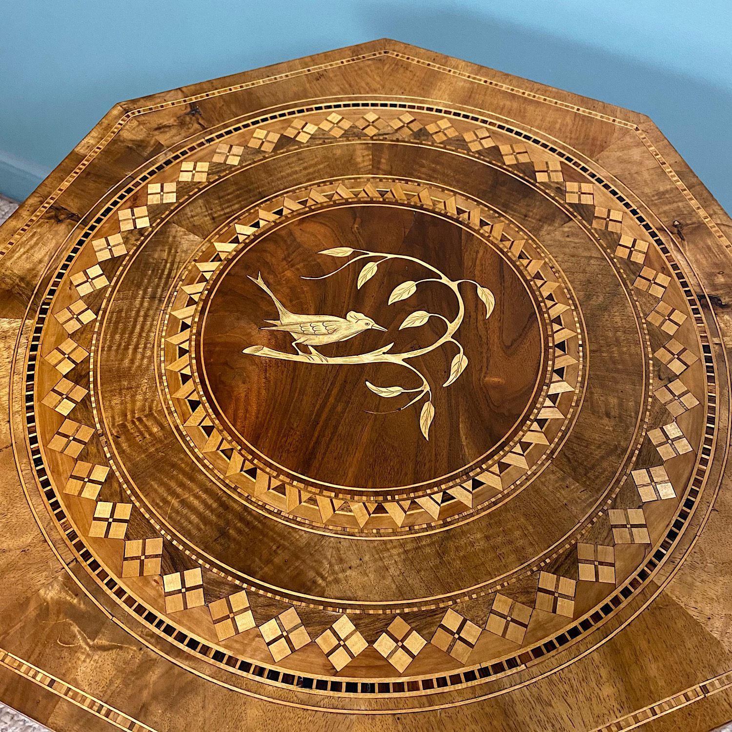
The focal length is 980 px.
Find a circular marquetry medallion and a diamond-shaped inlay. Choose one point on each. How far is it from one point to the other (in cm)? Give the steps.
Circular marquetry medallion: pixel (370, 402), depth ≈ 55.1 cm
Diamond-shaped inlay: pixel (285, 634), depth ≈ 48.6 cm
Difference across the image ≈ 11.9 cm
Depth difference = 55.1 - 48.6 = 6.5 cm
Straight-line distance = sqrt(difference across the image^2 + depth difference^2) = sqrt(11.9^2 + 6.5^2) = 13.6 cm
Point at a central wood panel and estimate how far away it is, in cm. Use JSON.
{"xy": [339, 389], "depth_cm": 55.5}
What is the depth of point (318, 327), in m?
0.576
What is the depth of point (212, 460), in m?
0.532
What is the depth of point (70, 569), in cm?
49.7
